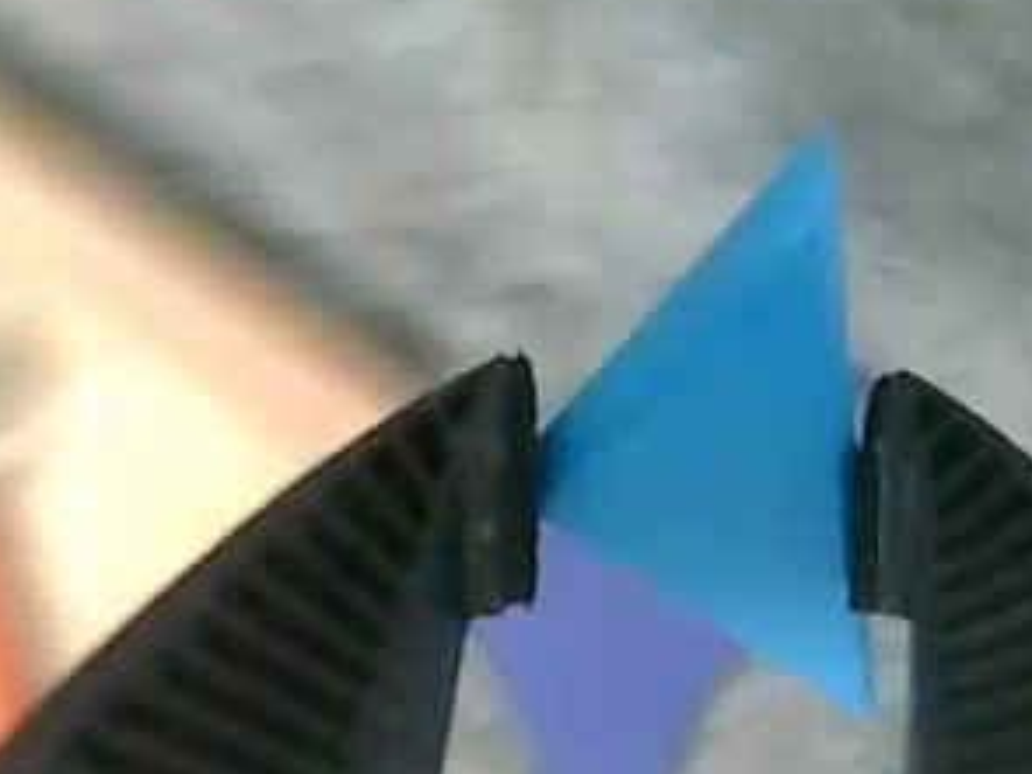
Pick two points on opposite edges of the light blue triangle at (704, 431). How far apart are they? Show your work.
Actual span ≈ 2.5 cm
Opposite edges: (546, 441), (853, 423)
Apparent span = √((853 - 546)² + (441 - 423)²) = 308 px
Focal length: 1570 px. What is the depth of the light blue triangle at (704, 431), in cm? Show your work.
Distance = focal length × actual span / apparent span = 1570 × 2.5 / 308 = 12.7 cm
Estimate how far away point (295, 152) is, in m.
0.155
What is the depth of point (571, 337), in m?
0.163
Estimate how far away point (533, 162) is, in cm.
15.7
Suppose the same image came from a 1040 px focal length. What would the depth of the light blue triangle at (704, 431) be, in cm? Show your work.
Distance = focal length × actual span / apparent span = 1040 × 2.5 / 308 = 8.4 cm
